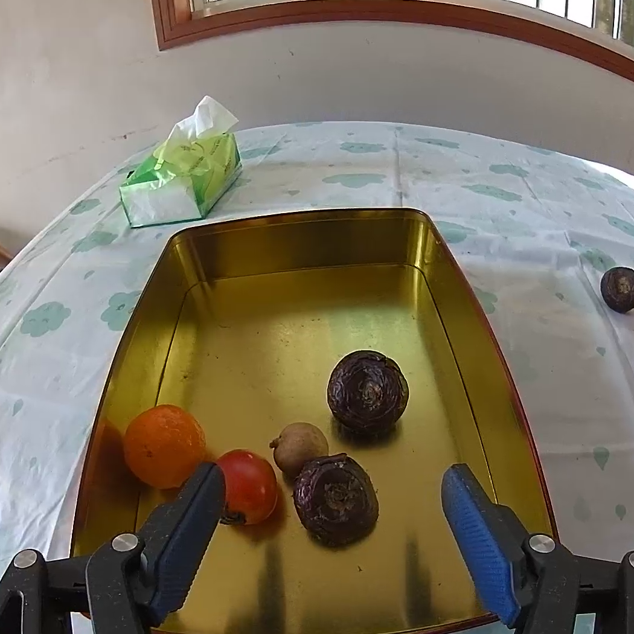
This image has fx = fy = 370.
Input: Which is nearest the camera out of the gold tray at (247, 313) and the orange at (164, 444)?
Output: The orange.
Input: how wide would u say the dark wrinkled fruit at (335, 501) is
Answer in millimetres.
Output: 32 mm.
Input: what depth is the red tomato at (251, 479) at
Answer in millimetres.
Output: 143 mm.
